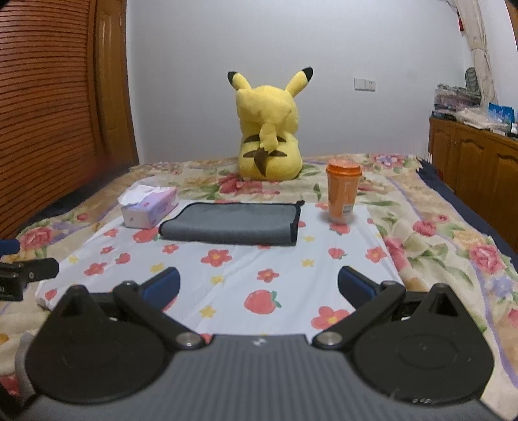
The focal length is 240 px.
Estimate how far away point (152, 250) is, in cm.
46.7
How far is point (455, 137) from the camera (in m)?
1.183
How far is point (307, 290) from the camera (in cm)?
35.2
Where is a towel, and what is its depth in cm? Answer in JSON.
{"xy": [231, 225], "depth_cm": 51.4}
